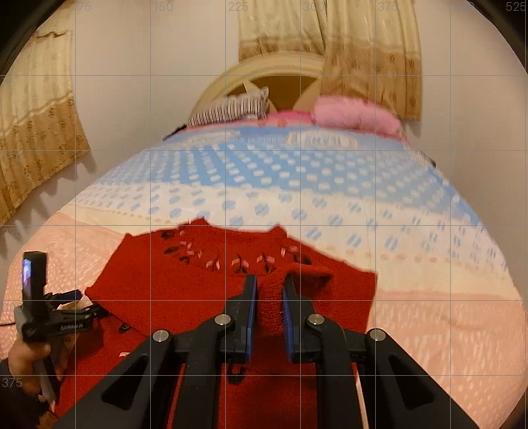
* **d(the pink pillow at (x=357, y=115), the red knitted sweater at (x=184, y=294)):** 118 centimeters
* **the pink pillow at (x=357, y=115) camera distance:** 94 centimeters
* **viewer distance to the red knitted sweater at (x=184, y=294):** 23 centimeters
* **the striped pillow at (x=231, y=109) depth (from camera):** 133 centimeters
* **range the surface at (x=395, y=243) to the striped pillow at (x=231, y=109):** 145 centimeters
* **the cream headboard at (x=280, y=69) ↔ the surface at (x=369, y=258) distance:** 163 centimeters
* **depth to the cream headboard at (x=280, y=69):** 126 centimeters
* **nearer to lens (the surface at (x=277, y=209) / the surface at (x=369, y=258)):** the surface at (x=369, y=258)
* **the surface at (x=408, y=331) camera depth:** 18 centimeters
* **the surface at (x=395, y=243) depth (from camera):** 30 centimeters
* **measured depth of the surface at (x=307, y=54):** 113 centimeters
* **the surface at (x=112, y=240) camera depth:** 36 centimeters
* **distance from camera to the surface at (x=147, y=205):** 45 centimeters
